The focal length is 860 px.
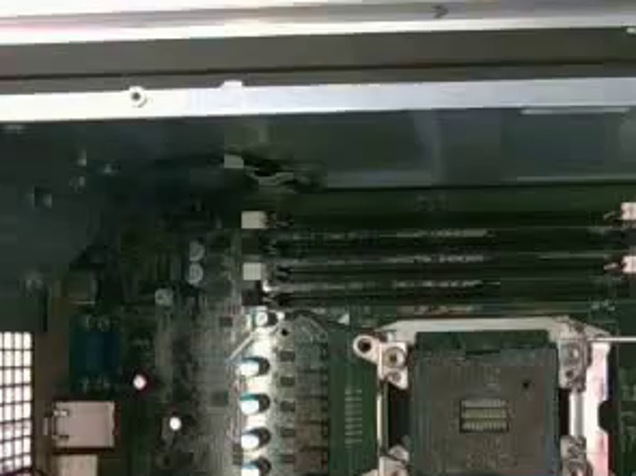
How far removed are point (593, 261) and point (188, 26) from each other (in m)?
0.20

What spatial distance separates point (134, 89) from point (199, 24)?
0.622 feet

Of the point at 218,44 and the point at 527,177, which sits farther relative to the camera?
the point at 527,177

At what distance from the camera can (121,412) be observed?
34.1 cm

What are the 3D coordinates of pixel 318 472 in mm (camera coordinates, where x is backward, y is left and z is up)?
(-339, 0, -93)

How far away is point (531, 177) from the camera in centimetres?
32.8

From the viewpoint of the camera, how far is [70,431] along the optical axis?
0.33m

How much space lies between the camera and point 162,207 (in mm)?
366

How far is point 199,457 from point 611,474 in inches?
6.44

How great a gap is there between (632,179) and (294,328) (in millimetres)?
148

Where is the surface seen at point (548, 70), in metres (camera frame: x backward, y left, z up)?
(-0.195, -0.053, 0.039)

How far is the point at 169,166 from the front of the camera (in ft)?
1.04

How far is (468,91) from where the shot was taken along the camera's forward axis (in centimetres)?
19.8

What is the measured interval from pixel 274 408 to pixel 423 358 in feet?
0.21

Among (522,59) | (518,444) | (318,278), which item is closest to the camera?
(522,59)

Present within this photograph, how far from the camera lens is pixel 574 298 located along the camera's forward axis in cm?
32.9

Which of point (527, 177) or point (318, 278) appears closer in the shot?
point (527, 177)

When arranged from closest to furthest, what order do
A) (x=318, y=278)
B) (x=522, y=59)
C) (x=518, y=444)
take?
(x=522, y=59)
(x=518, y=444)
(x=318, y=278)

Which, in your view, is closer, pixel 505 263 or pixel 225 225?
pixel 505 263

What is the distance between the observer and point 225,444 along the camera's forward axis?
1.146ft

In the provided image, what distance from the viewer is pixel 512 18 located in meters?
0.37

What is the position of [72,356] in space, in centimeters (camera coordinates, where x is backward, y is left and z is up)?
(-35.1, 9.4, -4.7)

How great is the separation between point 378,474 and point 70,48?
0.20 meters
